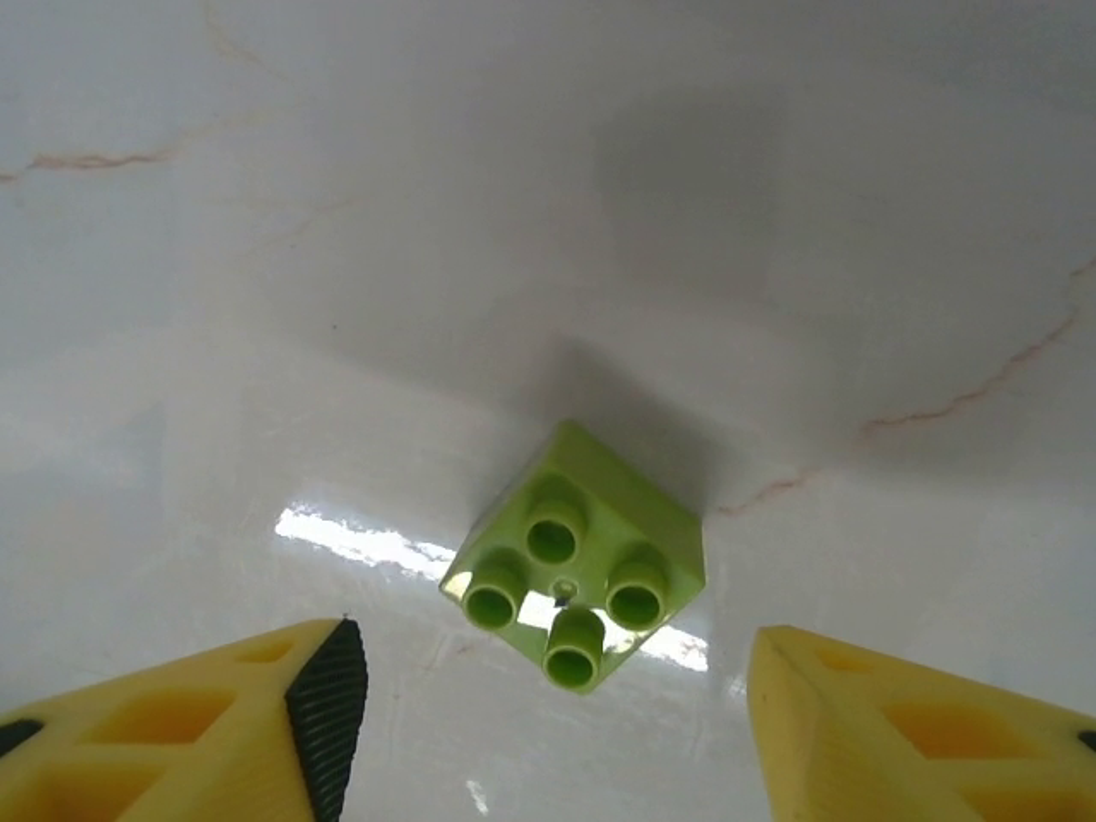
### Tell me the width of the small lime green brick in the real world. [inches]
Roughly 1.3 inches.

### I'd like the distance from the camera to the small lime green brick. [inches]
Roughly 4.2 inches.

